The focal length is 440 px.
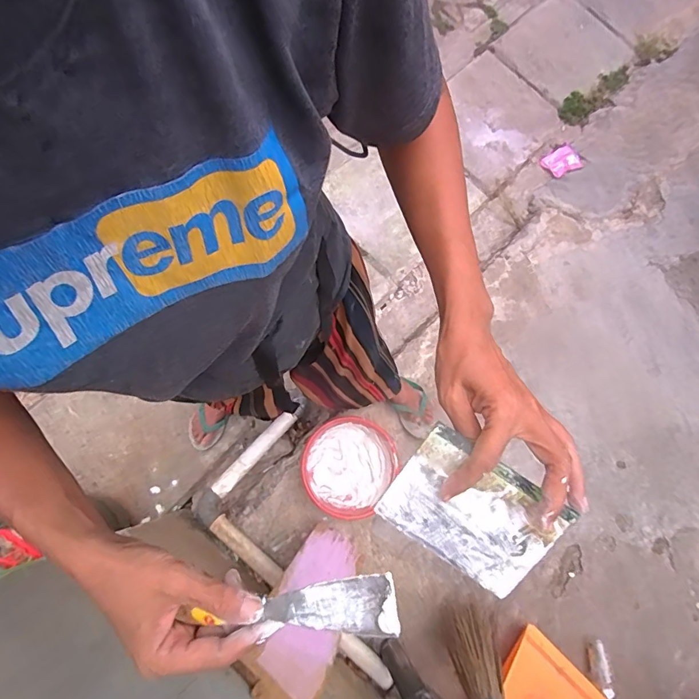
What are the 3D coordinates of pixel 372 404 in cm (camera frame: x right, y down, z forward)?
(6.6, 15.8, 126.5)

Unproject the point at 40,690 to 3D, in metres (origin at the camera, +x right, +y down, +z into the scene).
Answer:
(-0.264, 0.291, 0.376)

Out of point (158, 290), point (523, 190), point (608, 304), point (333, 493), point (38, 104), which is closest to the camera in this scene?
point (38, 104)

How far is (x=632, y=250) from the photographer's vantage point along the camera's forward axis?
1452 millimetres

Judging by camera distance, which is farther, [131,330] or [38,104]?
[131,330]

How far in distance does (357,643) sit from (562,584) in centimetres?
57.3

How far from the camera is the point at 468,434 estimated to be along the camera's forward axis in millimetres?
320

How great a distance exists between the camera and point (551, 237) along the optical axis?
141.0cm

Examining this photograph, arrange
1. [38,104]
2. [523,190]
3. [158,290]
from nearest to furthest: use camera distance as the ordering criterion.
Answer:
1. [38,104]
2. [158,290]
3. [523,190]

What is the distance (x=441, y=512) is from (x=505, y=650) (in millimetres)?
1027

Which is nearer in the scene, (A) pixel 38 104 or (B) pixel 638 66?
(A) pixel 38 104

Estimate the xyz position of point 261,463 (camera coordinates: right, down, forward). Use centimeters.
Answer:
(-25.0, 32.3, 125.3)

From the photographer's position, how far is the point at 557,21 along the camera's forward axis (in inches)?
71.47

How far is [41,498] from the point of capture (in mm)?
307

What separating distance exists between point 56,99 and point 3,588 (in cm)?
49.0

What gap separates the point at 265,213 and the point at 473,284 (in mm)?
190

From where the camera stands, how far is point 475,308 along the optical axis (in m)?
0.347

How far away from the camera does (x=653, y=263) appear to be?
4.723 feet

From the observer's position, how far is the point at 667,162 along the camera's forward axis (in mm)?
1556

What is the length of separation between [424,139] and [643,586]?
4.530ft

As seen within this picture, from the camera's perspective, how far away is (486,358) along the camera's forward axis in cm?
32.4

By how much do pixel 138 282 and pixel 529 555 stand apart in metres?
0.322

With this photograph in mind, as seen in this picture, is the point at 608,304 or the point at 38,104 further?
the point at 608,304
